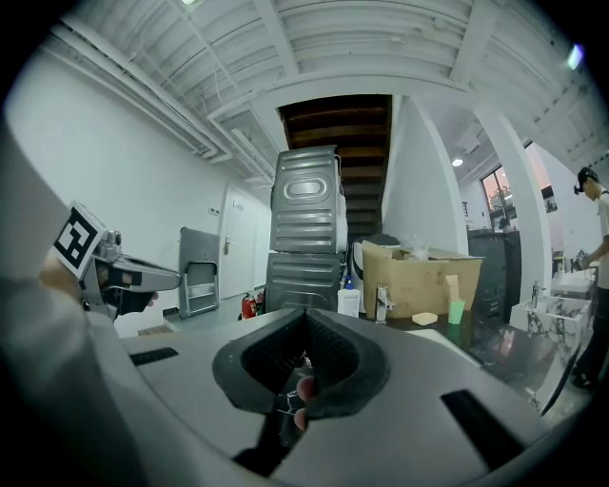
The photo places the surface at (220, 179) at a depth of 2.21 m.
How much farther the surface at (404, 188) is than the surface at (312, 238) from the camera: 0.51 m.
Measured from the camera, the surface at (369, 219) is 2.44 m away.
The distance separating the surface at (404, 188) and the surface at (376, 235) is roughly 0.68 m.
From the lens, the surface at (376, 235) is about 1.52 m away.
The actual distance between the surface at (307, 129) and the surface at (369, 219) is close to 1.75 m.
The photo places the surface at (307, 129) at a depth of 1.61 m.
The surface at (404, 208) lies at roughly 1.51 m from the camera.
